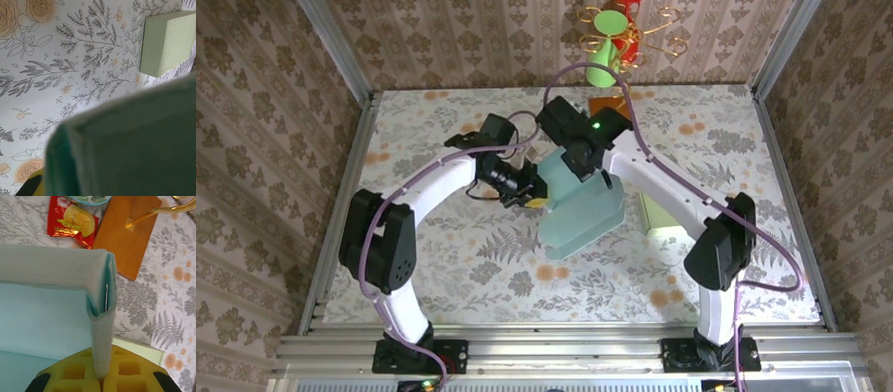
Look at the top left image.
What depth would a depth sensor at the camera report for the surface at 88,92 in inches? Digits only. 9.6
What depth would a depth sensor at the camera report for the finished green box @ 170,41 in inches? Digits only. 11.0
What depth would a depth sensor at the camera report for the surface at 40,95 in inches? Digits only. 7.4
